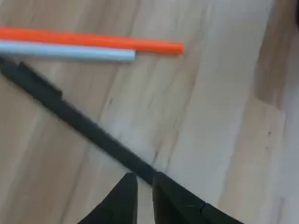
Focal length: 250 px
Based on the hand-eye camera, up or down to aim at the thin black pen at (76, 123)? Up.
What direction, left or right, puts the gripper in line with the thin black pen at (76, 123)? Left.
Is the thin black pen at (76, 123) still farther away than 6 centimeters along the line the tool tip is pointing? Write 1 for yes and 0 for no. 0
